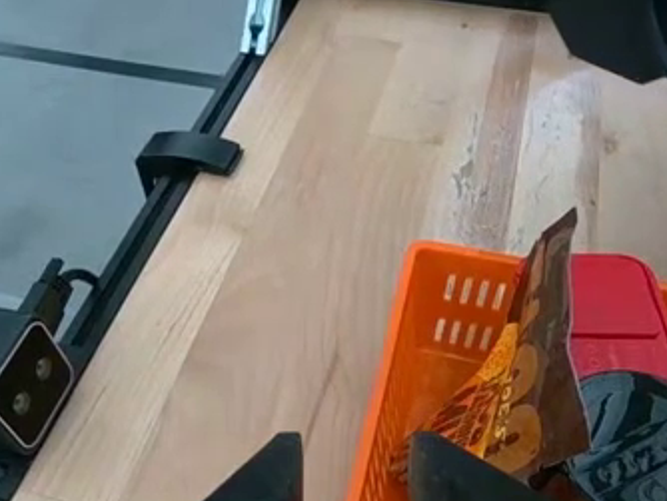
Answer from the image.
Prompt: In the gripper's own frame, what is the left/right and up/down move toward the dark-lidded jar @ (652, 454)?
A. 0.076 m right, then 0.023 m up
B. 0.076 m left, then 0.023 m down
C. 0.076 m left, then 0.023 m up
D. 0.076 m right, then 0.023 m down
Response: D. 0.076 m right, then 0.023 m down

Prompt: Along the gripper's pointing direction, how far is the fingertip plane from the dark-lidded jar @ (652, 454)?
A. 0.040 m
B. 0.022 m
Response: A. 0.040 m

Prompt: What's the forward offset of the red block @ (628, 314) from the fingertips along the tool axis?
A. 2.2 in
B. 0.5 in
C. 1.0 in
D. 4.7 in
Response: D. 4.7 in

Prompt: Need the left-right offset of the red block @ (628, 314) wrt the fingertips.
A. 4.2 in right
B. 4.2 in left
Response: A. 4.2 in right

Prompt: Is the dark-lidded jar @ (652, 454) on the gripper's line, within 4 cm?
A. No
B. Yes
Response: A. No

